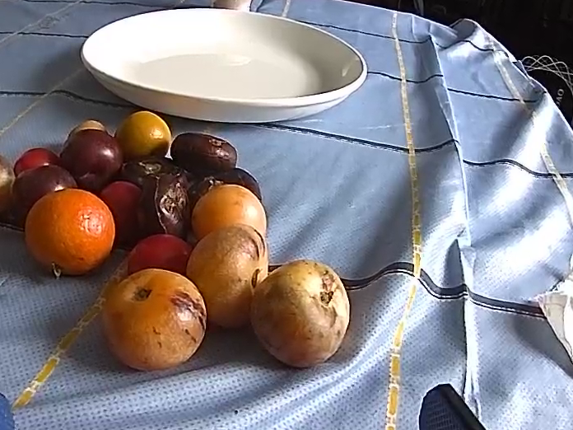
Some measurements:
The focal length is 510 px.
The white oval plate at <199, 64> is fixed. To meet it, should the brown fruit at <154, 313> go farther from the camera or closer to the camera? Reply with one of those two words.
Answer:
farther
Is the brown fruit at <154, 313> narrow enough to fit between gripper fingers that open to 1.9 centimetres? True or false?
Answer:
false
left or right: which way should the white oval plate at <199, 64> move to be centred horizontally in the shot?
Answer:
right
Does the white oval plate at <199, 64> need to move down or up in the image so that it reaches the brown fruit at <154, 313>?
Answer:
down
Should the brown fruit at <154, 313> be moved right or left so that it lands in the horizontal middle of the photo?
Answer:
right
